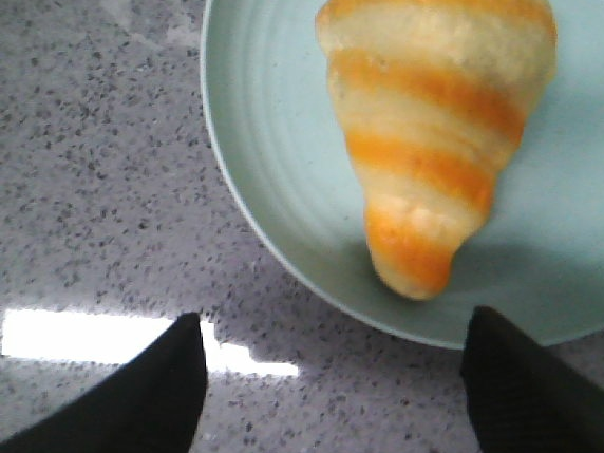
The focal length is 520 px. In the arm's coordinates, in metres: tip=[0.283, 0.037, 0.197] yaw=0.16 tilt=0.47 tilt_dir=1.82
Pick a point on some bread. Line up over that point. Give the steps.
Bread: at (438, 125)
Spot straight below the gripper: (351, 321)
Gap right in the picture ≈ 0.030 m
Gap up in the picture ≈ 0.062 m
Picture right, in the arm's axes = (cos(yaw), sin(yaw)) = (cos(0.16), sin(0.16)) = (0.987, 0.159)
Picture up, in the arm's axes = (-sin(yaw), cos(yaw)) = (-0.159, 0.987)
Move = gap right × picture right + gap up × picture up = 0.030 × (0.987, 0.159) + 0.062 × (-0.159, 0.987) = (0.020, 0.066) m
Goal = tip + move = (0.283, 0.037) + (0.020, 0.066) = (0.303, 0.103) m
Length of the move = √(0.020² + 0.066²) = 0.069 m
Lined up before the move (within 0.02 m)? 0.069 ≥ 0.02, so no
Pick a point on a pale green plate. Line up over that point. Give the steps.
Pale green plate: at (276, 192)
Spot straight below the gripper: (351, 321)
Gap right in the picture ≈ -0.028 m
Gap up in the picture ≈ 0.047 m
Picture right, in the arm's axes = (cos(yaw), sin(yaw)) = (cos(0.16), sin(0.16)) = (0.987, 0.159)
Picture up, in the arm's axes = (-sin(yaw), cos(yaw)) = (-0.159, 0.987)
Move = gap right × picture right + gap up × picture up = -0.028 × (0.987, 0.159) + 0.047 × (-0.159, 0.987) = (-0.035, 0.042) m
Goal = tip + move = (0.283, 0.037) + (-0.035, 0.042) = (0.248, 0.079) m
Length of the move = √((-0.035)² + 0.042²) = 0.055 m
Lined up before the move (within 0.02 m)? 0.055 ≥ 0.02, so no
